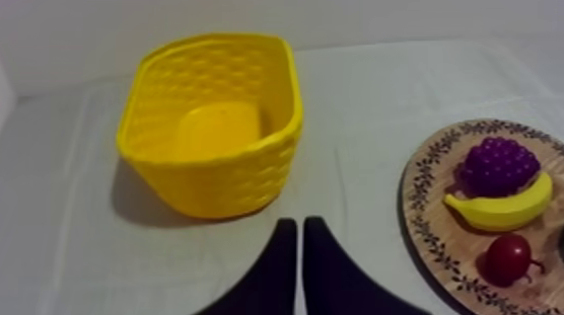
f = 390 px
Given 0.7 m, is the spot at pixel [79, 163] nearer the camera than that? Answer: Yes.
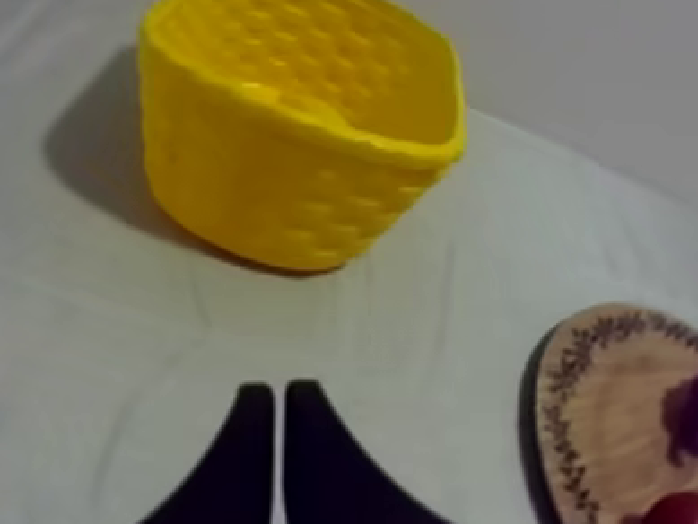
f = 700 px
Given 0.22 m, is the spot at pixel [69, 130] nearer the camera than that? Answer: No.
